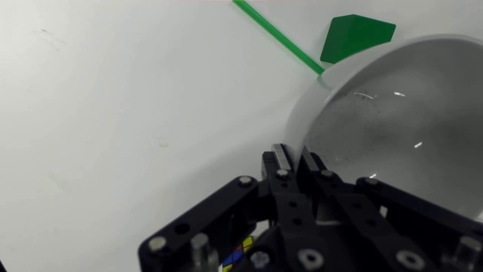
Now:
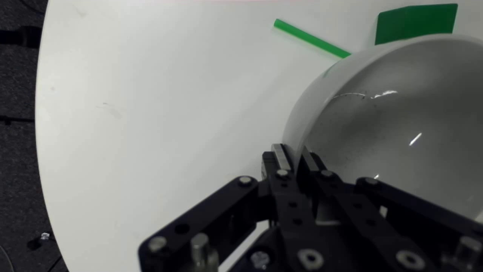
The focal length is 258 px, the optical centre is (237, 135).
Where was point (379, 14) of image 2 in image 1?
[333, 19]
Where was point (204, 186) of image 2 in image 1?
[133, 143]
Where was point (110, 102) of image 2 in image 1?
[50, 31]
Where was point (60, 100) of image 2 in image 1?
out of view
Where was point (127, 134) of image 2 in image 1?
[62, 69]
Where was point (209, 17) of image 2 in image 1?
out of view
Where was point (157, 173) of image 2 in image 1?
[87, 117]
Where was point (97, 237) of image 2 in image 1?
[10, 169]
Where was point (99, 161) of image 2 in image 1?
[26, 90]
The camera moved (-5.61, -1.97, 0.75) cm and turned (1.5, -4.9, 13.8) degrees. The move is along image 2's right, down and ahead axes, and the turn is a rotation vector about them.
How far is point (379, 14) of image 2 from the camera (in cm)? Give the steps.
Match in image 1: (333, 19)
Lens distortion: small
Without the rotation = (333, 19) rotated by (-1.5, 4.9, -13.8) degrees = (327, 1)
Shift in x = 327 − 379 = -52 px
Pixels from centre = 327 − 237 = 90 px
Depth = (focal length × move right − pixels from centre × move ahead) ÷ shift = (258 × (-5.61) − 90 × 0.75) ÷ (-52) = (-1447.38 − 67.5) ÷ (-52) = -1514.88 ÷ (-52) = 29.1 cm
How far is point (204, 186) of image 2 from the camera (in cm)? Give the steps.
Match in image 1: (133, 143)
Lens distortion: small
Without the rotation = (133, 143) rotated by (-1.5, 4.9, -13.8) degrees = (163, 171)
Shift in x = 163 − 204 = -41 px
Pixels from centre = 163 − 237 = -74 px
Depth = (focal length × move right − pixels from centre × move ahead) ÷ shift = (258 × (-5.61) − (-74) × 0.75) ÷ (-41) = (-1447.38 − (-55.5)) ÷ (-41) = -1391.88 ÷ (-41) = 33.9 cm
